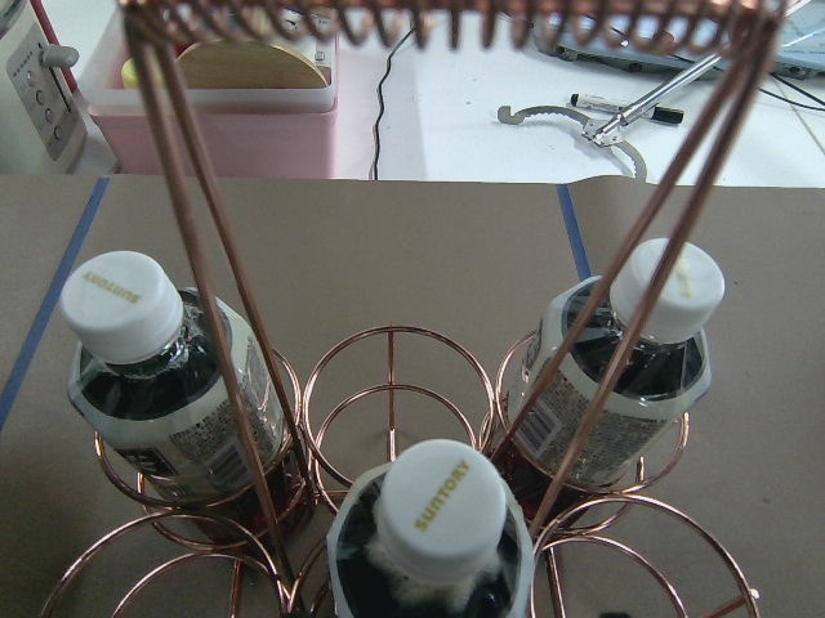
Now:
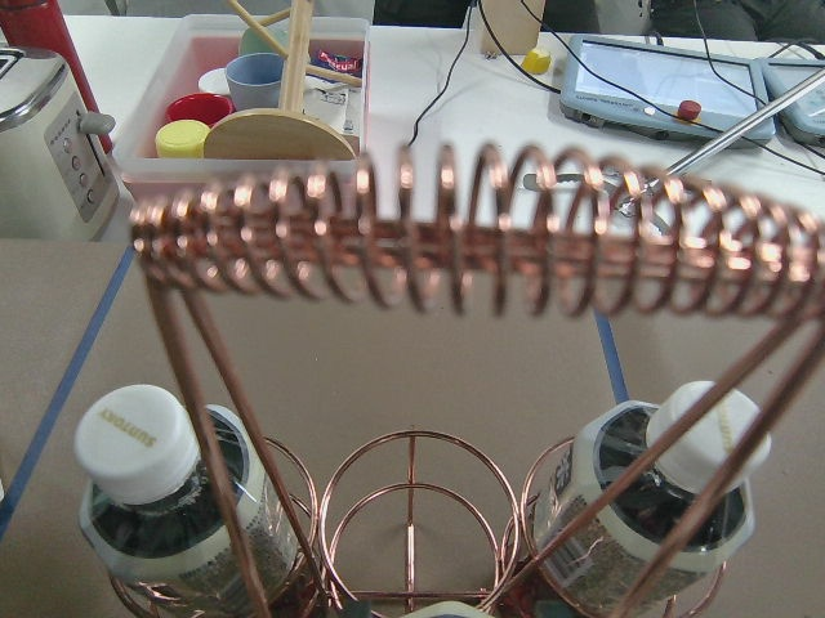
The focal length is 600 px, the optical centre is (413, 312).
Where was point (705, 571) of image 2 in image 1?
[665, 418]
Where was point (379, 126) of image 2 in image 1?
[351, 64]
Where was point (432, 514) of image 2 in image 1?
[413, 420]
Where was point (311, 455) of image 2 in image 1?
[293, 370]
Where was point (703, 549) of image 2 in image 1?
[663, 397]
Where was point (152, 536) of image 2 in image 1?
[141, 399]
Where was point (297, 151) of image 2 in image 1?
[267, 79]
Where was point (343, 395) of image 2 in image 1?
[323, 315]
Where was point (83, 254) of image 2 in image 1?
[54, 187]
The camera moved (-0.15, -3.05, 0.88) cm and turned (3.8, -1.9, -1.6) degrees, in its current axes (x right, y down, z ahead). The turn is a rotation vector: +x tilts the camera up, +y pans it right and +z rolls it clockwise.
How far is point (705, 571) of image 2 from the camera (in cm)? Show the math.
Same point in image 1: (665, 418)
Lens distortion: small
Without the rotation = (665, 418) rotated by (-3.8, 1.9, 1.6) degrees = (689, 469)
Parallax in y = 469 - 571 = -102 px
Pixels from centre = 469 - 312 = 157 px
Depth = (focal length * move down - pixels from centre * move ahead) / parallax = (600 * (-3.05) - 157 * 0.88) / (-102) = (-1830 - 138.16) / (-102) = -1968.16 / (-102) = 19.3 cm
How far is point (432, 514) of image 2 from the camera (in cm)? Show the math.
Same point in image 1: (413, 420)
Lens distortion: small
Without the rotation = (413, 420) rotated by (-3.8, 1.9, 1.6) degrees = (429, 462)
Parallax in y = 462 - 514 = -52 px
Pixels from centre = 462 - 312 = 150 px
Depth = (focal length * move down - pixels from centre * move ahead) / parallax = (600 * (-3.05) - 150 * 0.88) / (-52) = (-1830 - 132) / (-52) = -1962 / (-52) = 37.7 cm
